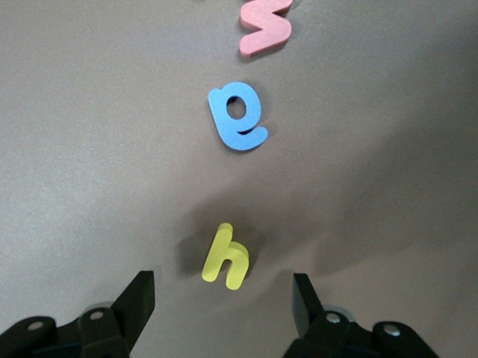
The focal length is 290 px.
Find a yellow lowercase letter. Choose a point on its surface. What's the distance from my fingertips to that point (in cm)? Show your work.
Where the fingertips would meet: at (223, 291), depth: about 16.4 cm
Yellow lowercase letter: at (226, 256), depth: about 15.8 cm
Forward = object depth - fingertip depth = 15.8 - 16.4 = -0.6 cm
Right of the fingertips: about 0.2 cm
Down from the fingertips: about -2.2 cm
Straight-line distance = sqrt(forward^2 + right^2 + down^2) = sqrt((-0.6)^2 + 0.2^2 + (-2.2)^2) = 2.3 cm
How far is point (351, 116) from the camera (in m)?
0.147
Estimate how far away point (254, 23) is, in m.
0.132
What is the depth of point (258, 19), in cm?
13.2
